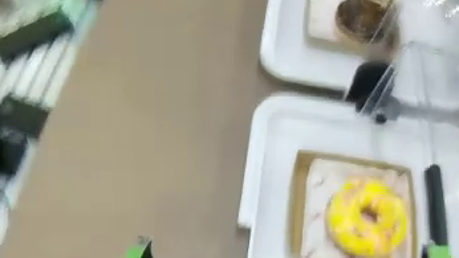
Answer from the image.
How broad is the yellow donut near (368, 216)? Answer in a sentence. Answer: The width of the yellow donut near (368, 216) is 9.3cm.
Find the distance between the yellow donut near (368, 216) and the camera. Answer in a sentence. Answer: The camera sees the yellow donut near (368, 216) at a depth of 52.5cm.
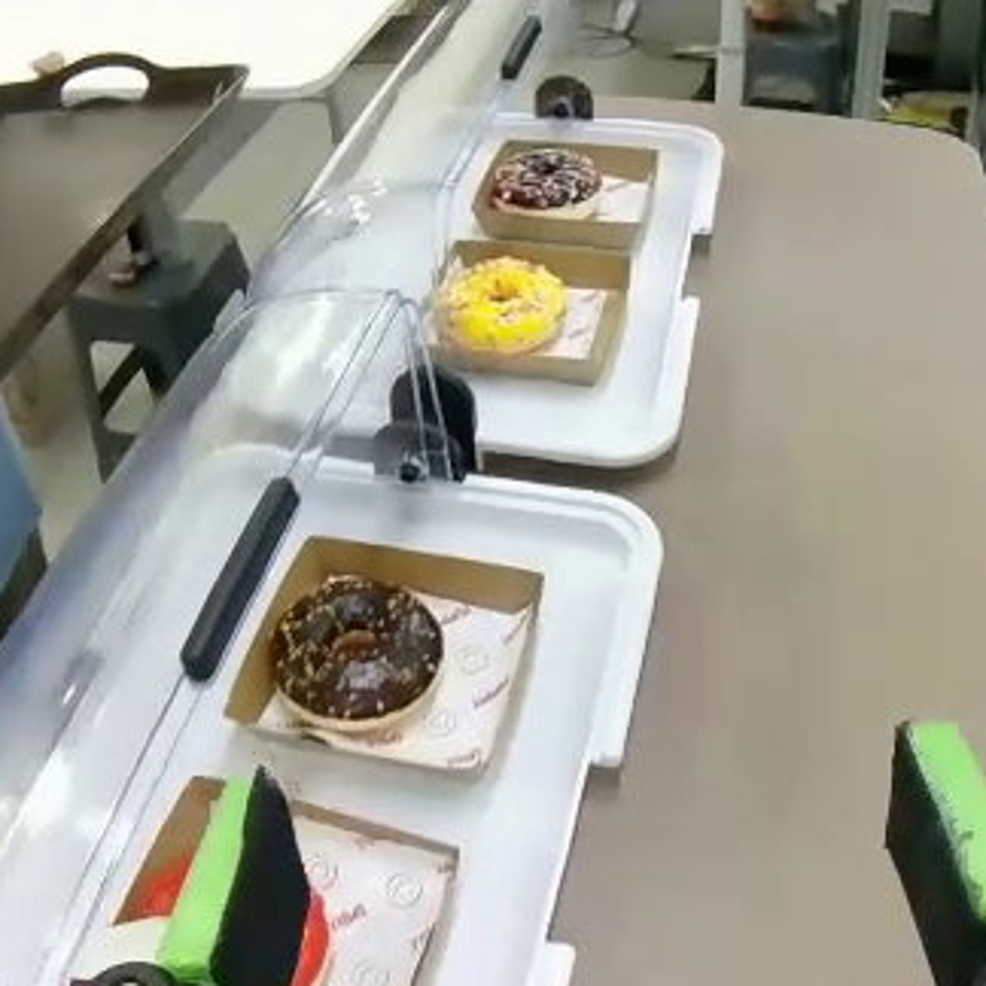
How broad is the chocolate donut near (357, 649)? Answer in a sentence. Answer: The width of the chocolate donut near (357, 649) is 8.7cm.
Find the distance between the brown box near (628, 162) and the camera. Answer in a sentence. Answer: The camera sees the brown box near (628, 162) at a depth of 95.7cm.
